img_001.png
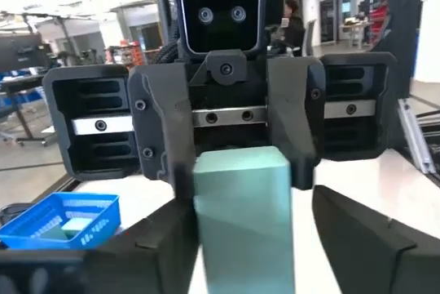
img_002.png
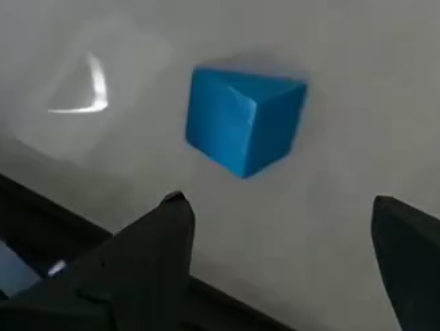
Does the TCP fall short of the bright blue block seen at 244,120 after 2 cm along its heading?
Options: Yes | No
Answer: Yes
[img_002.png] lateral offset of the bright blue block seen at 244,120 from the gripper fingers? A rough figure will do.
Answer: left: 1 cm
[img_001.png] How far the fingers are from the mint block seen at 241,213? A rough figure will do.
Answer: 2 cm
